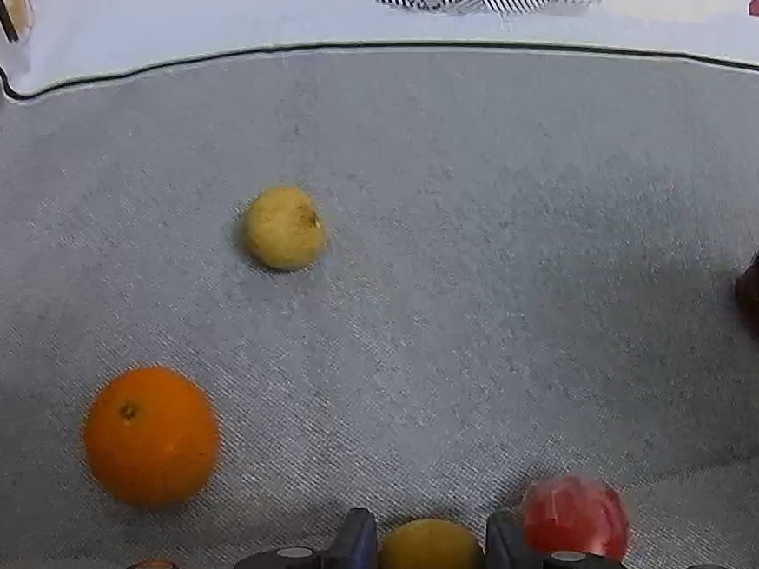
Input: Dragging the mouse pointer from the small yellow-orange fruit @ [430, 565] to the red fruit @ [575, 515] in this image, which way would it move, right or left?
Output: Right
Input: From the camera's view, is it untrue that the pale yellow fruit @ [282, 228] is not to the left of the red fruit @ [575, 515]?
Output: Yes
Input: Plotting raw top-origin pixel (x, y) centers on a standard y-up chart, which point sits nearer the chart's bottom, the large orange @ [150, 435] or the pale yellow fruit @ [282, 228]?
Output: The pale yellow fruit
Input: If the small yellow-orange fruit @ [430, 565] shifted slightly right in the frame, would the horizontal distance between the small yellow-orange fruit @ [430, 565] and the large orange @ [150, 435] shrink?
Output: No
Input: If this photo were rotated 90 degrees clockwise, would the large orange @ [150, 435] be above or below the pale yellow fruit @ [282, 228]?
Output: Above
